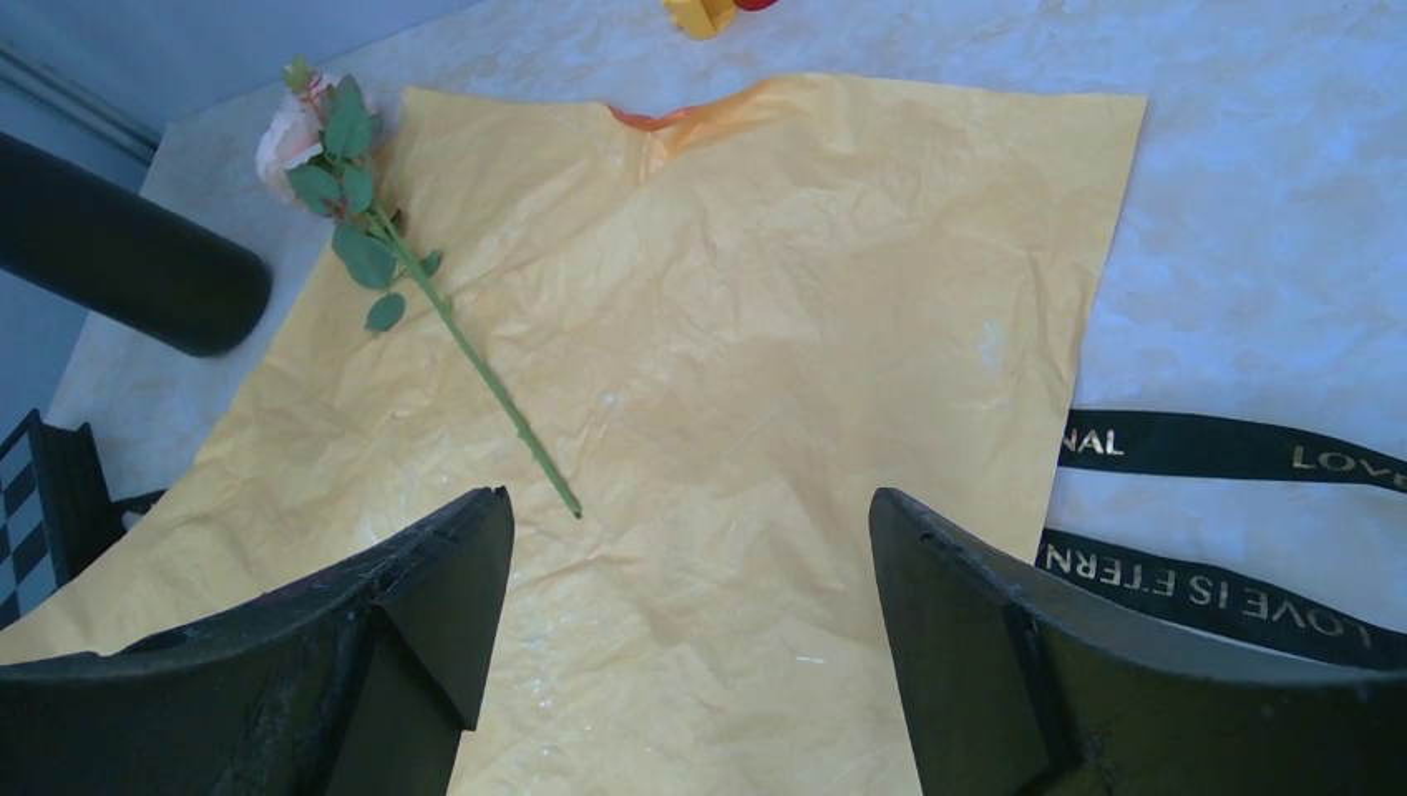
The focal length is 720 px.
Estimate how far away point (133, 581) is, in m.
0.459
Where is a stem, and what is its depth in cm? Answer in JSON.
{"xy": [389, 236], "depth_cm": 51.2}
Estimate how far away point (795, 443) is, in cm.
34.3
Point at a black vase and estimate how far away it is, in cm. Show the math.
Pixel: (95, 244)
Opposite edges: (90, 309), (142, 200)
Size in the image = √((142 - 90)² + (309 - 200)²) = 121 px
Physical size ≈ 8.6 cm
Depth = focal length · physical size / size in the image = 720 · 8.6 / 121 = 51.2 cm
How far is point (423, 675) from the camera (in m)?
0.102
